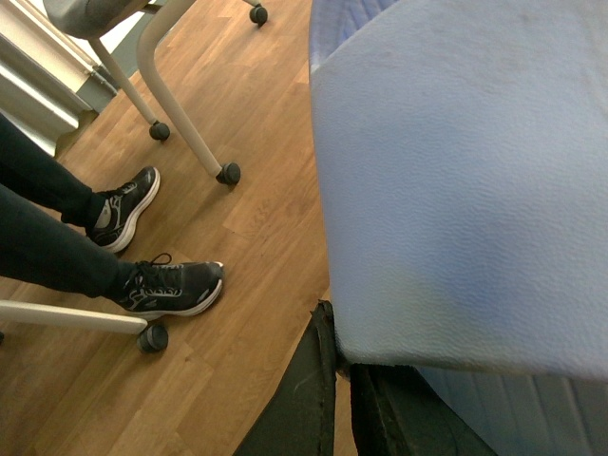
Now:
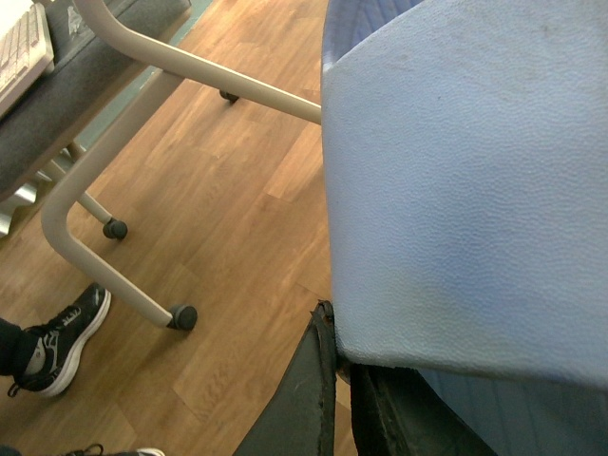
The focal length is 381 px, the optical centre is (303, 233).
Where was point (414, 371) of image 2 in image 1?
on the gripper
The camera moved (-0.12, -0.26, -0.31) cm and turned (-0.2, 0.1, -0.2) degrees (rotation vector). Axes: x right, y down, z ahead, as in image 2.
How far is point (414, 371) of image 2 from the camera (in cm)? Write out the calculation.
Same point in image 1: it moves with the camera, so can't triangulate
Depth ≈ 6.9 cm
